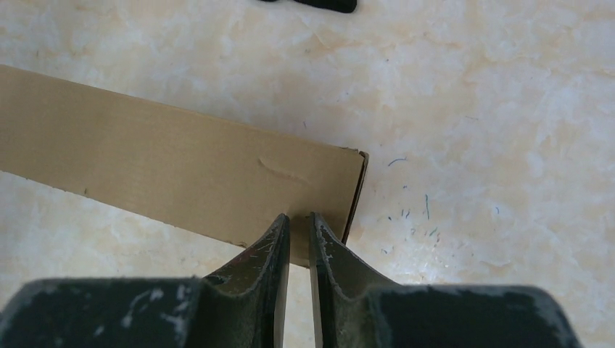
| depth reading for pixel (145, 113) | 16.8 cm |
| depth reading for pixel (573, 240) | 29.2 cm |
| depth reading for pixel (128, 246) | 36.5 cm |
